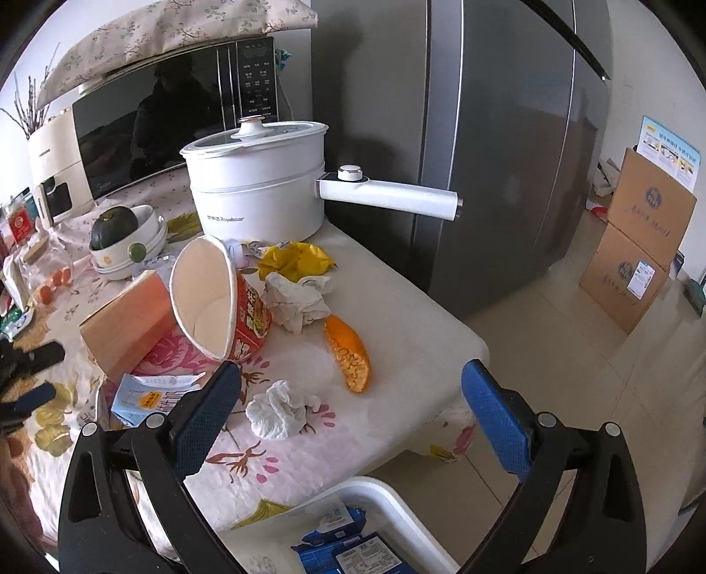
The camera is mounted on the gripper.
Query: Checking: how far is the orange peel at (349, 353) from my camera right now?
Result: approx. 10 inches
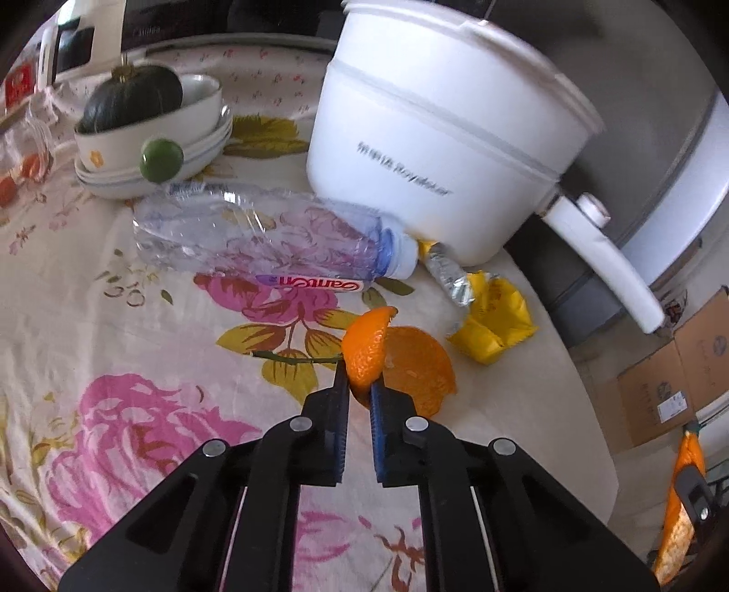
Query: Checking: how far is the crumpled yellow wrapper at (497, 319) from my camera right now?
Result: approx. 8 inches
